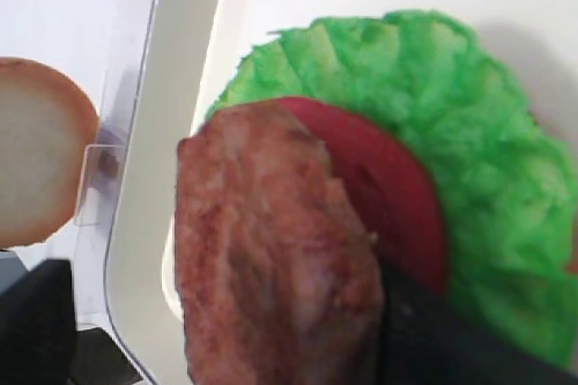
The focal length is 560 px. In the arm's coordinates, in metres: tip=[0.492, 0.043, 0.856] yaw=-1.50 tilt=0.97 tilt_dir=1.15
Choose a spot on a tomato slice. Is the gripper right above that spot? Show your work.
Tomato slice: pixel (398, 208)
Where the gripper would land: (213, 294)
Offset right in the image: about 0.025 m
Offset up in the image: about 0.019 m
Image right, in the arm's axes = (cos(yaw), sin(yaw)) = (cos(-1.50), sin(-1.50)) = (0.071, -0.997)
Image up, in the arm's axes = (-sin(yaw), cos(yaw)) = (0.997, 0.071)
Move = offset right * image right + offset up * image up = 0.025 * (0.071, -0.997) + 0.019 * (0.997, 0.071) = (0.021, -0.024) m
New position = tip + move = (0.492, 0.043) + (0.021, -0.024) = (0.513, 0.019) m
Length of the move = sqrt(0.021^2 + (-0.024)^2) = 0.032 m
Lined up (within 0.02 m)? 0.032 >= 0.02, so no
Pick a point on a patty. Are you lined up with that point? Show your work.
Patty: pixel (278, 289)
Where the gripper would land: (213, 294)
Offset right in the image: about 0.022 m
Offset up in the image: about 0.004 m
Image right, in the arm's axes = (cos(yaw), sin(yaw)) = (cos(-1.50), sin(-1.50)) = (0.071, -0.997)
Image up, in the arm's axes = (-sin(yaw), cos(yaw)) = (0.997, 0.071)
Move = offset right * image right + offset up * image up = 0.022 * (0.071, -0.997) + 0.004 * (0.997, 0.071) = (0.006, -0.022) m
New position = tip + move = (0.492, 0.043) + (0.006, -0.022) = (0.498, 0.021) m
Length of the move = sqrt(0.006^2 + (-0.022)^2) = 0.023 m
Lined up (within 0.02 m)? 0.023 >= 0.02, so no
